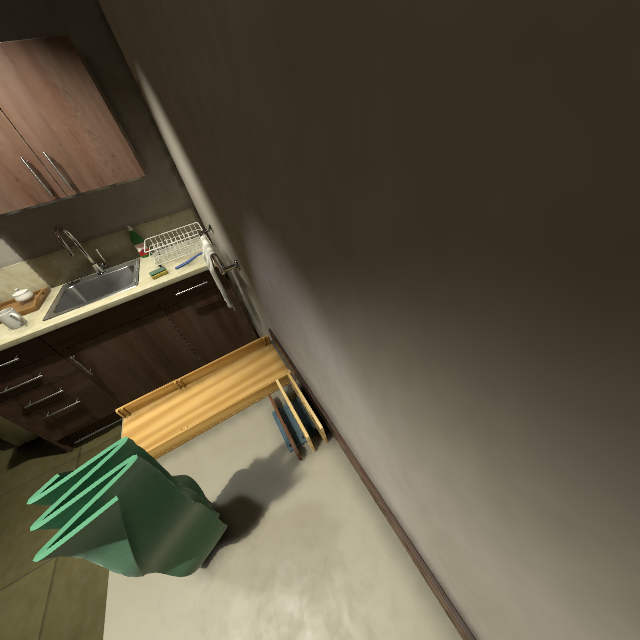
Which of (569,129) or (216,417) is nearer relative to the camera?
(569,129)

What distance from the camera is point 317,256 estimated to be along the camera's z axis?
0.861 ft

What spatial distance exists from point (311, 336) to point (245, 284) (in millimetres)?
783

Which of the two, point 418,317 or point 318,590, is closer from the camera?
point 418,317

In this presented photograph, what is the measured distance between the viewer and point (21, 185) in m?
1.267

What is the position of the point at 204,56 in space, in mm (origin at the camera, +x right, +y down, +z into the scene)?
(-132, -300, 291)

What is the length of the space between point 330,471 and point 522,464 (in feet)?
1.951

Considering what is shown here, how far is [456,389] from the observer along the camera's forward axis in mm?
161

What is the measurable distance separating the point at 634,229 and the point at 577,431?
0.082 meters

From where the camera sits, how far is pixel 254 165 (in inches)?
12.13

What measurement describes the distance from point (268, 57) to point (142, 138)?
6.659ft

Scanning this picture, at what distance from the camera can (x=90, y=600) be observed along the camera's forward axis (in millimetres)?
1184

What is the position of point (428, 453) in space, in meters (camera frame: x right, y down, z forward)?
(0.102, 0.125, 0.240)

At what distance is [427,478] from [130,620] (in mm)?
690

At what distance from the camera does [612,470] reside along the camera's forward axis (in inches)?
3.89

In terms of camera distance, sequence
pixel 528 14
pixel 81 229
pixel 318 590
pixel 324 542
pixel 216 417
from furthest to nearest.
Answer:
pixel 81 229 > pixel 216 417 > pixel 324 542 > pixel 318 590 > pixel 528 14

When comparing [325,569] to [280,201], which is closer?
[280,201]

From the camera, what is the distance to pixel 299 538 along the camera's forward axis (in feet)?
1.821

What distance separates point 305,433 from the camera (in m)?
0.636

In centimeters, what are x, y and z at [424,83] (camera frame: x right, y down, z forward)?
(3.9, -8.9, 9.6)

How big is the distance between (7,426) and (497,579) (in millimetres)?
2846

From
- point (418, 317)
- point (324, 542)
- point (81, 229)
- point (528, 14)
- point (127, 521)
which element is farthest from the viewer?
point (81, 229)

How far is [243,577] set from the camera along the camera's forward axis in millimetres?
524
